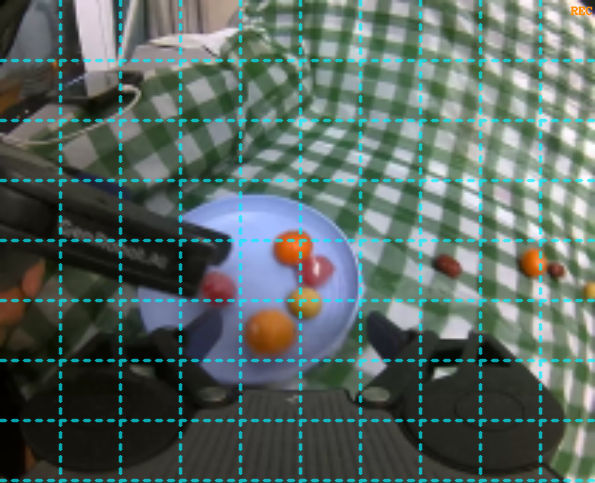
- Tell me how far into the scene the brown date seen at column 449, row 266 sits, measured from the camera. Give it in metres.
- 0.266 m
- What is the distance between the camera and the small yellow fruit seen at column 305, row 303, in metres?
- 0.223 m
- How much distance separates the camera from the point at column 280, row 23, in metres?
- 0.425 m
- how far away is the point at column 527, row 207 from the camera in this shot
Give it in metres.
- 0.336 m
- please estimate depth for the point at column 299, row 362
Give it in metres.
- 0.191 m
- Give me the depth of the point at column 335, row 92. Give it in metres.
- 0.450 m
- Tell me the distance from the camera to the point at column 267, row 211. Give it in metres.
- 0.299 m
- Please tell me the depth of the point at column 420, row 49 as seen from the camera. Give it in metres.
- 0.356 m
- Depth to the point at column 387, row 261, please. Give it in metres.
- 0.277 m
